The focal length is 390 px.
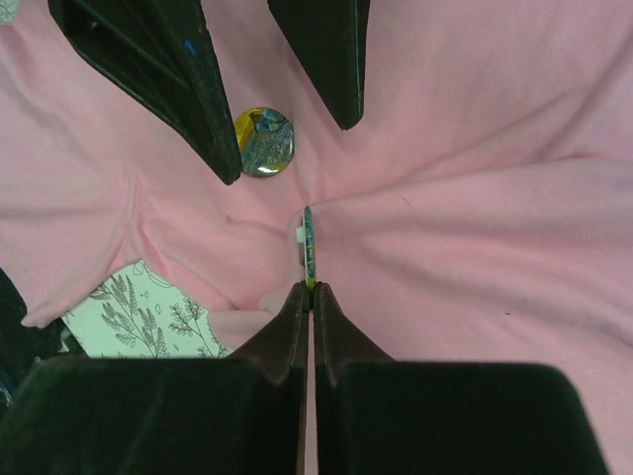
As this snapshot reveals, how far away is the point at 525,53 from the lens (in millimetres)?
214

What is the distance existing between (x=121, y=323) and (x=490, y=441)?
0.29 meters

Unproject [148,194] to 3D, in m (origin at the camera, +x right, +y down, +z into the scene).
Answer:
(-0.115, -0.033, 0.265)

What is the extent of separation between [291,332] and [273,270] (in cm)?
15.3

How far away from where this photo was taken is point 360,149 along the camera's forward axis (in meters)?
0.23

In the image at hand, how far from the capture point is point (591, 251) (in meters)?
0.19

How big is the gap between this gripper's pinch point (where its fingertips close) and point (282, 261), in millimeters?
99

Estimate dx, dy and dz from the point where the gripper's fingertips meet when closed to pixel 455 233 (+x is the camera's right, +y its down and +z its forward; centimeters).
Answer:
(7.1, -2.4, 4.5)

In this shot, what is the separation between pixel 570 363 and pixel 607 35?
6.99 inches

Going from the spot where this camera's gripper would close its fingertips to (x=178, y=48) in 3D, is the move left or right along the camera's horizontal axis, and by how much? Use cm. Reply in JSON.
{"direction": "left", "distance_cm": 4.0}

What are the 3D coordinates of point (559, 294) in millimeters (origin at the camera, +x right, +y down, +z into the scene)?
(125, 27, 198)

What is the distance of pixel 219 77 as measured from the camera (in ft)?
0.42

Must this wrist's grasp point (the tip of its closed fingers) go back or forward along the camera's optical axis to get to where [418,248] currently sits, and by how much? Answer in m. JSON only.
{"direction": "forward", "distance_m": 0.052}

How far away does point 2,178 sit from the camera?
0.967 feet

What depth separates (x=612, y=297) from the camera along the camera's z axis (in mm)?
197

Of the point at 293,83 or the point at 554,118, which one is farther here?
the point at 293,83

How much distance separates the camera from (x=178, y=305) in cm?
26.4

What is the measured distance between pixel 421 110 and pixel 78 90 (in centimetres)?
24.0

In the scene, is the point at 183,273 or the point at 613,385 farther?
the point at 183,273

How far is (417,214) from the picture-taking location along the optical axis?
0.19m

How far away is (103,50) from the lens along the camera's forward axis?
0.14 meters

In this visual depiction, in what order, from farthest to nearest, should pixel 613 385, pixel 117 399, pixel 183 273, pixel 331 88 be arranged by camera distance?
pixel 183 273
pixel 613 385
pixel 331 88
pixel 117 399

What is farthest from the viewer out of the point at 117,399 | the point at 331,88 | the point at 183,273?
the point at 183,273

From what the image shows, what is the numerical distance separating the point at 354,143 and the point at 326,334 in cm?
16.5

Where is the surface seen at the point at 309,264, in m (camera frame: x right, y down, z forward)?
(-0.003, 0.008, 0.144)

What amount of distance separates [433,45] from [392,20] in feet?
0.10

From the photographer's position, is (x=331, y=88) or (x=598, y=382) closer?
(x=331, y=88)
